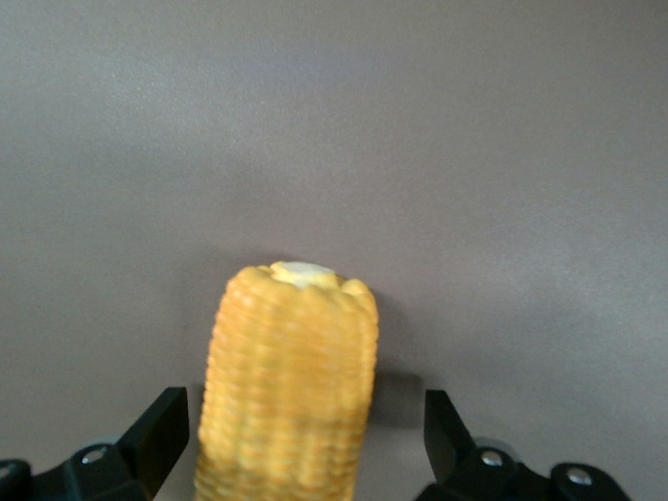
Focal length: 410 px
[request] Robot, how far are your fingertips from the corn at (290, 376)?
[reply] Approximately 55 mm.
